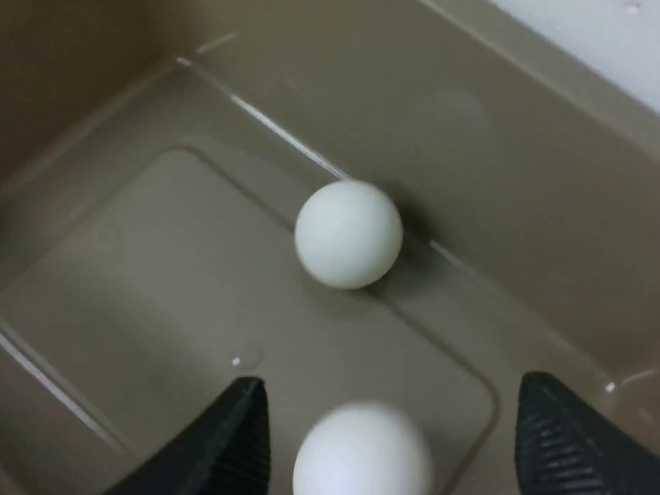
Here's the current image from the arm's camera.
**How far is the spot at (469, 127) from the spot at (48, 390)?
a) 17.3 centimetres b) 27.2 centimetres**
a)

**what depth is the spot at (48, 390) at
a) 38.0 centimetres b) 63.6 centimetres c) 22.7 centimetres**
c)

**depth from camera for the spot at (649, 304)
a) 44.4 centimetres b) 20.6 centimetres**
b)

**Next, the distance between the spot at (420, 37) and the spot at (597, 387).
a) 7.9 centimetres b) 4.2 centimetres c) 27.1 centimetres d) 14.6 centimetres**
d)

